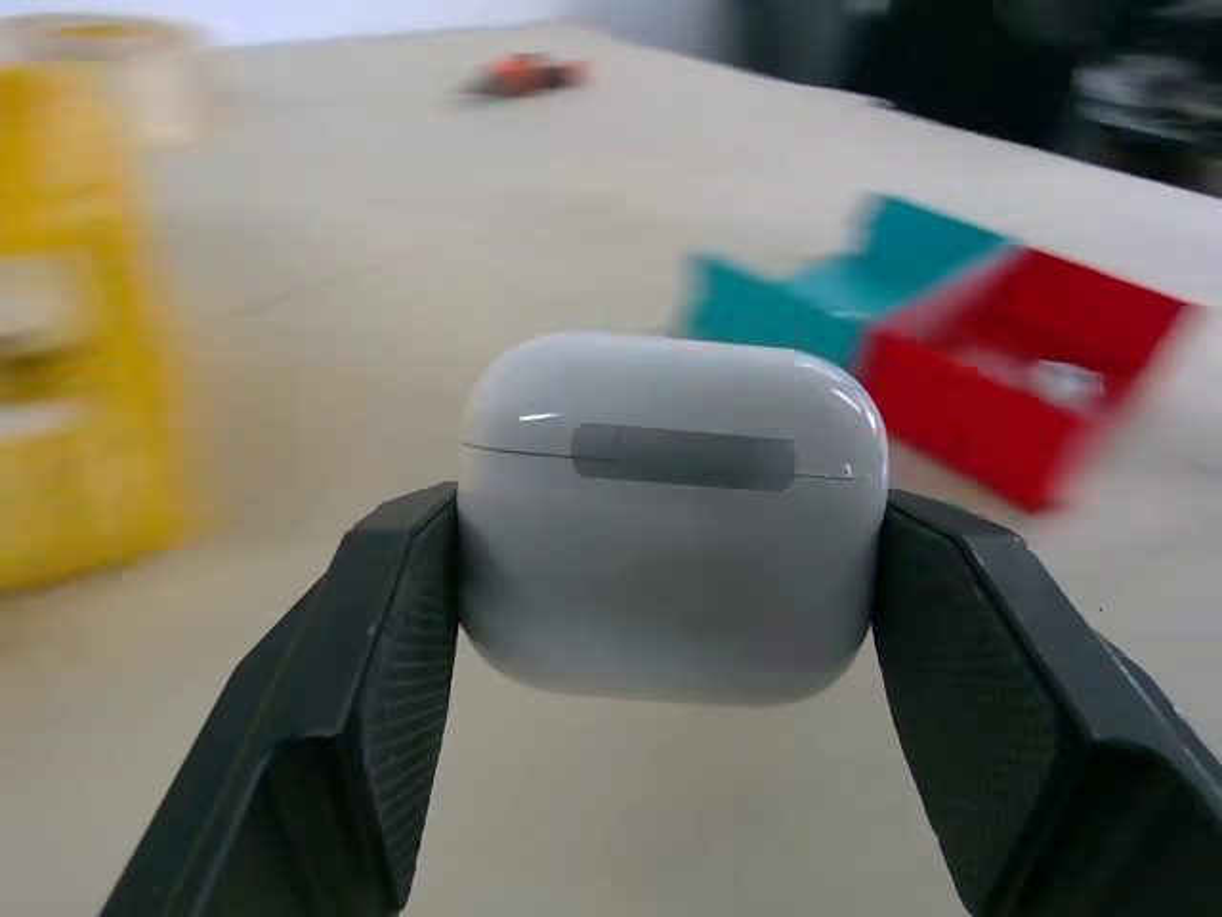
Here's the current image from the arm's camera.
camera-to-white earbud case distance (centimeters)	8.5
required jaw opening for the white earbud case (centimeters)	4.8
